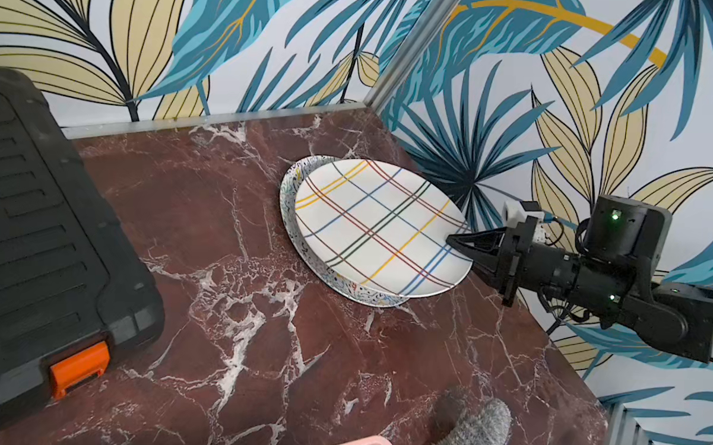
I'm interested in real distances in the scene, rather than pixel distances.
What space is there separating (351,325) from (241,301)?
0.15 m

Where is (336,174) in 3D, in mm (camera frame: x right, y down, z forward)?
(-35, -69, 637)

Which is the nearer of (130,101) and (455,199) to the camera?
(130,101)

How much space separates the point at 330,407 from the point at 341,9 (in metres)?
0.54

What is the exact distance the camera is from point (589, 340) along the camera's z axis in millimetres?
772

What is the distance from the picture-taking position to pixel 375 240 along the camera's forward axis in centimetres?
60.2

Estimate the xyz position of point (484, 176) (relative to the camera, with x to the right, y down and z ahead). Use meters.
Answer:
(0.248, -0.082, 0.818)

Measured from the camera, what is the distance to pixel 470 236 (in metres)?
0.57

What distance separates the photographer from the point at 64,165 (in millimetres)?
320

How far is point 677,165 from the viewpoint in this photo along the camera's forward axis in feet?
2.10

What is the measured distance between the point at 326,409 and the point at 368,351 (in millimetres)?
98

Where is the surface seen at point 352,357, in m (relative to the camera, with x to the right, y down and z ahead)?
(-0.007, 0.154, 0.479)

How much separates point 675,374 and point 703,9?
0.52m

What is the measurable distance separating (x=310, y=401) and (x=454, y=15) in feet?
2.28

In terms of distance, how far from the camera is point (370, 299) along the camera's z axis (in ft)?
1.75

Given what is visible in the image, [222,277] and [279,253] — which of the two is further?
[279,253]

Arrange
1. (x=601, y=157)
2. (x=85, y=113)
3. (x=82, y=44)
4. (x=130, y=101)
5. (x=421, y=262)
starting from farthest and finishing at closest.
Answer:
(x=601, y=157)
(x=421, y=262)
(x=130, y=101)
(x=85, y=113)
(x=82, y=44)

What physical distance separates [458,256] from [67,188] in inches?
19.23

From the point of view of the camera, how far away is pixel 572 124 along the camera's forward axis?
0.71 metres

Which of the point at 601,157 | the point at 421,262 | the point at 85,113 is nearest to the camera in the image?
the point at 85,113

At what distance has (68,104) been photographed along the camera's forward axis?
0.43 meters

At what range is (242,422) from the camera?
363mm

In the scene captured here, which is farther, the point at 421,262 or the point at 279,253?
the point at 421,262
